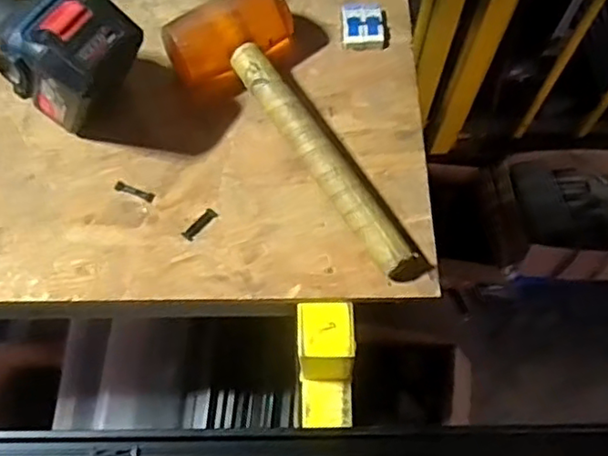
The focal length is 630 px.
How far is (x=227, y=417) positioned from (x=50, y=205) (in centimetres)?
44.1

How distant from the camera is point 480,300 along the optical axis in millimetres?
1443

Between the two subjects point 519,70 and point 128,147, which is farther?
point 519,70

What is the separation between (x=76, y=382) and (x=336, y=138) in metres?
0.554

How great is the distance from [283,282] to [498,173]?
979mm

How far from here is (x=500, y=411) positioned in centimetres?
144.6

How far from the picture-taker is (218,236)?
1.684ft

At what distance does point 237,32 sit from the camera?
54.6 centimetres

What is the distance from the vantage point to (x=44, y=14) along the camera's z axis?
18.13 inches

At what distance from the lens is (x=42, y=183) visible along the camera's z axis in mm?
533

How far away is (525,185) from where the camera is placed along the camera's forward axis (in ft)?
4.403

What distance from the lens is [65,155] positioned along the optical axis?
1.783 ft

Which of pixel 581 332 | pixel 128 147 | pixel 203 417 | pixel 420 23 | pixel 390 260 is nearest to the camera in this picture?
pixel 390 260

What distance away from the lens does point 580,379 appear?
145.8cm

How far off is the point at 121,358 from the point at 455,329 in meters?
0.833

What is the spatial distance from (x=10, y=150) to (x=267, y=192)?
22.7cm

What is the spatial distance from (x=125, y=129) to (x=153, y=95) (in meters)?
0.041

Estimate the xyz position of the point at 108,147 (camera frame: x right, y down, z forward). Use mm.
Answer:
(-169, -70, 547)

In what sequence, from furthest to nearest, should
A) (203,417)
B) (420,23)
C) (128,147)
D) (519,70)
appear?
(519,70) → (420,23) → (203,417) → (128,147)

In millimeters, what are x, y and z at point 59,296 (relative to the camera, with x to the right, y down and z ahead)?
(-190, 54, 491)

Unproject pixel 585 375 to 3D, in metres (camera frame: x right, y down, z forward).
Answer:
(0.652, 0.341, 1.458)

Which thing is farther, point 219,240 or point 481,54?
point 481,54
